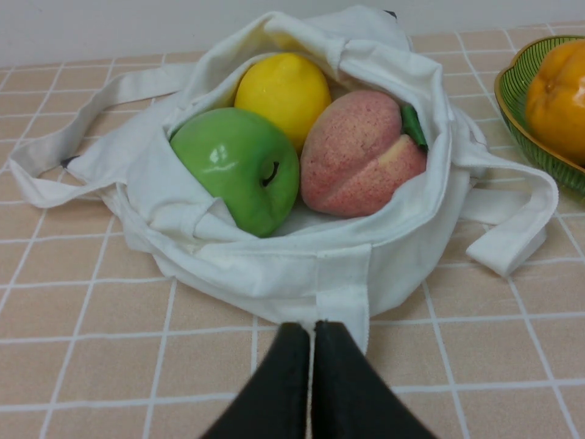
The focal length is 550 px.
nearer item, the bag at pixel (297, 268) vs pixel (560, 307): The bag at pixel (297, 268)
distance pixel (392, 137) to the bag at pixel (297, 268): 4.0 inches
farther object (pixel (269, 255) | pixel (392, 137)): Pixel (392, 137)
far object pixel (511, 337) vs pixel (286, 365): Pixel (511, 337)
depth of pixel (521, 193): 13.6 inches
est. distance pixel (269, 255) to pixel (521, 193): 7.2 inches
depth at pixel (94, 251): 13.5 inches
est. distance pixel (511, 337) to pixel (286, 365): 8.7 inches
